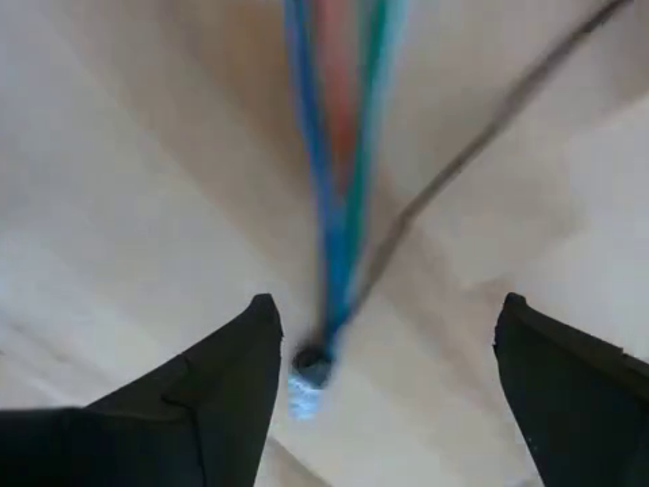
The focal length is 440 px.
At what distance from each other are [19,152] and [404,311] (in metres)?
0.120

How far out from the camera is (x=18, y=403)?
0.157 metres

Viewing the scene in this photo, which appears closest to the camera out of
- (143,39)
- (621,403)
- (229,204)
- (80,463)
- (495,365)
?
(80,463)

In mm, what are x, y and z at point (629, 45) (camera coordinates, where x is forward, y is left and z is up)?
(110, -81, 53)

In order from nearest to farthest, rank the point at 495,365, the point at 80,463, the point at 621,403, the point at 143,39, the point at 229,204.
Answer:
the point at 80,463
the point at 621,403
the point at 143,39
the point at 229,204
the point at 495,365

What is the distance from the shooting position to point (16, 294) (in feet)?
0.443

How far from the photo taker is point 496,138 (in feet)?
0.396

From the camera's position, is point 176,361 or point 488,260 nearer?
point 176,361

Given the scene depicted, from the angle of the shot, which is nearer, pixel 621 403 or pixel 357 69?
pixel 621 403

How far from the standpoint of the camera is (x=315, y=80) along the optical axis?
11.0 cm

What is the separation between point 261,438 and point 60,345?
0.093m

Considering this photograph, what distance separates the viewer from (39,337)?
0.144 metres

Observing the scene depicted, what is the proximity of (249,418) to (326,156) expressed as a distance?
7.0 cm

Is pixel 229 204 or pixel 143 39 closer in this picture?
pixel 143 39

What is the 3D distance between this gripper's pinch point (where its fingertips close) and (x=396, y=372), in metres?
0.065

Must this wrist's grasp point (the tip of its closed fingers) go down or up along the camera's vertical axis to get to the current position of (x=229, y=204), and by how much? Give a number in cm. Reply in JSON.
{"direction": "up", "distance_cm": 3.0}

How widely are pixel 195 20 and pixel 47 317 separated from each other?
0.101 m

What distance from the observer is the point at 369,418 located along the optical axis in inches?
6.94

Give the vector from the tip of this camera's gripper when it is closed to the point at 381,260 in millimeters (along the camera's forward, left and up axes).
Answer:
(30, -2, 13)

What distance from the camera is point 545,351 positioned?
0.078 m

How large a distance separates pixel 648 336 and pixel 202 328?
17.2 cm

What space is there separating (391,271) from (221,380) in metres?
0.084

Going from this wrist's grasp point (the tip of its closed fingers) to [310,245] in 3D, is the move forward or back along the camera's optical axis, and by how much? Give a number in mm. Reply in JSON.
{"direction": "forward", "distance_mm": 25}

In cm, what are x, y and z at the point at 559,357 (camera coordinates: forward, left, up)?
(7.4, -4.1, -2.0)

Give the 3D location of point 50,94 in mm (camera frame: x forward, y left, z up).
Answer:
(108, 66, 36)

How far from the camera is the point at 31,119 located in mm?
111

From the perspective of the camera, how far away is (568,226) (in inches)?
5.40
